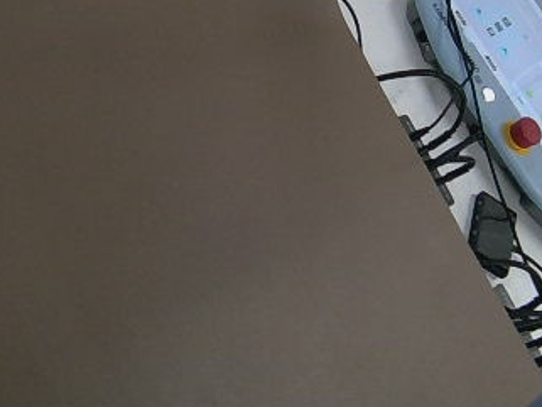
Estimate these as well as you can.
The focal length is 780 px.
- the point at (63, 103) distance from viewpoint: 44.2cm
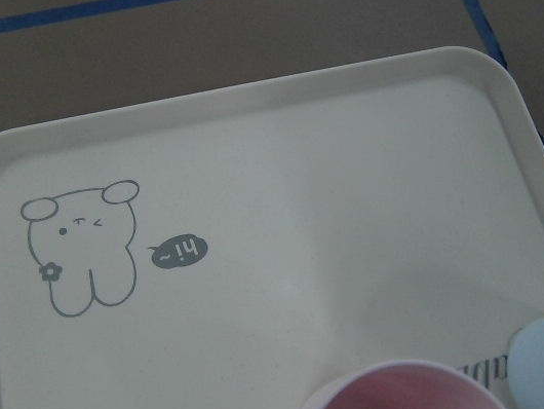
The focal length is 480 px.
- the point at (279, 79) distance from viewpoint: 26.8cm
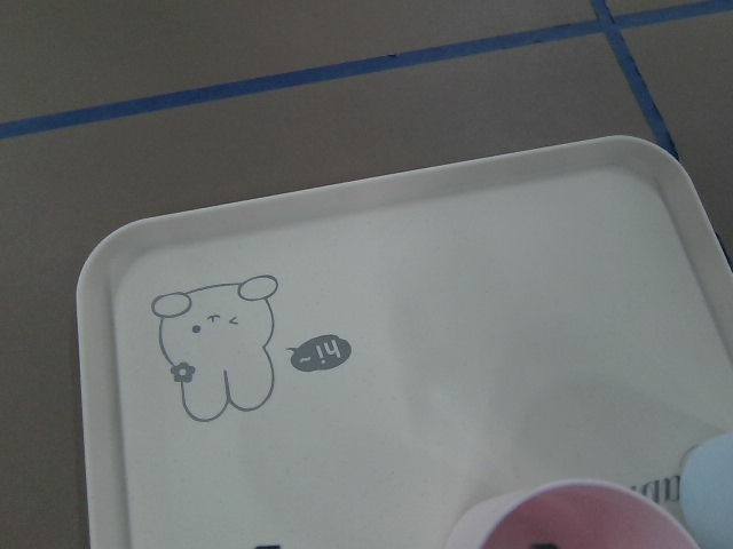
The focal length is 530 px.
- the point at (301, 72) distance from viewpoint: 30.2cm
